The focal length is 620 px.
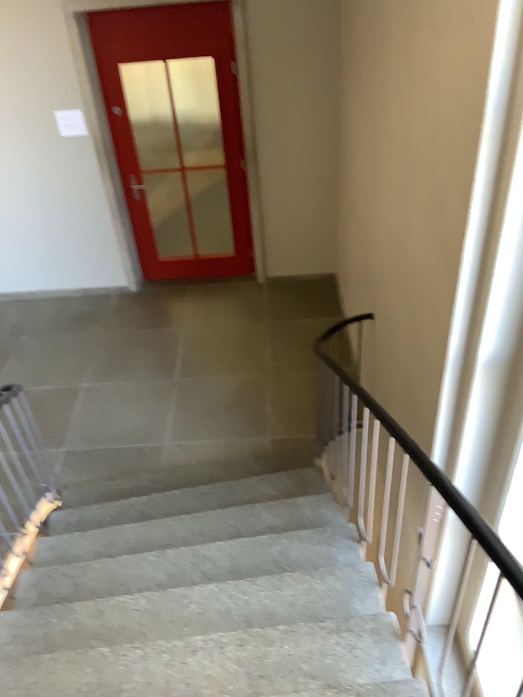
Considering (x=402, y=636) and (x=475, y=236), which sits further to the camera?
(x=402, y=636)

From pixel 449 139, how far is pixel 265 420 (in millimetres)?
2830

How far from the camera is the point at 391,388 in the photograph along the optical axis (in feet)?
11.1

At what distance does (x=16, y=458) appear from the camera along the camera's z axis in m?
3.45

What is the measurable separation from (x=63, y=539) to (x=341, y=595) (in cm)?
162

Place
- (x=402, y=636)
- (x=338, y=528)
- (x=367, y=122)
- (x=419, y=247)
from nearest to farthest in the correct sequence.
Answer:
(x=402, y=636) → (x=419, y=247) → (x=338, y=528) → (x=367, y=122)

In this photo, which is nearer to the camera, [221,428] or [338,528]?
[338,528]

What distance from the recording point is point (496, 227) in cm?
189

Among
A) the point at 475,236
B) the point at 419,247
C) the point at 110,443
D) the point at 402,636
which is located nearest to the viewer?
the point at 475,236

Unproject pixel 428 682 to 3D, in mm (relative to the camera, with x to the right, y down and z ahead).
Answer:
(556, 1113, 2090)

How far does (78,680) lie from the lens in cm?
227

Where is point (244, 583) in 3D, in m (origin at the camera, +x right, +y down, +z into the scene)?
(-0.07, 1.04, 2.78)

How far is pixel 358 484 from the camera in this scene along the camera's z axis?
9.51ft

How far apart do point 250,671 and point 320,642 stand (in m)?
0.28

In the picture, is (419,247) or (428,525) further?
(428,525)

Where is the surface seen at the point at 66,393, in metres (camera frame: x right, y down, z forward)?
(-1.53, 0.36, 4.87)

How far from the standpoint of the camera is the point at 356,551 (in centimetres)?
288

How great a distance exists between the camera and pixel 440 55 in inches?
80.1

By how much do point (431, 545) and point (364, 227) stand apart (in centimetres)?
211

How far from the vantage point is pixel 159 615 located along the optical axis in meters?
2.58

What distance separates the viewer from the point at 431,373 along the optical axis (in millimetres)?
2374

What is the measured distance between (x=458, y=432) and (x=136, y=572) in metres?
1.62

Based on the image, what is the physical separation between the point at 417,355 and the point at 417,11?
1.33 meters
